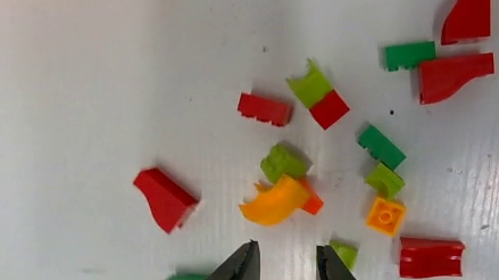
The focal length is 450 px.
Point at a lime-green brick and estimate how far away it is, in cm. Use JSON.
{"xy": [382, 179], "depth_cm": 21.3}
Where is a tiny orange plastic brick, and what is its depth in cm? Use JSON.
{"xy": [385, 219], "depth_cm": 22.2}
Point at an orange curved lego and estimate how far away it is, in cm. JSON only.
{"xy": [276, 202], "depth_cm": 21.6}
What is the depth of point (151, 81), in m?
0.236
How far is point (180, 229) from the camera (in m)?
0.248
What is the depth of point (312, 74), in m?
0.208
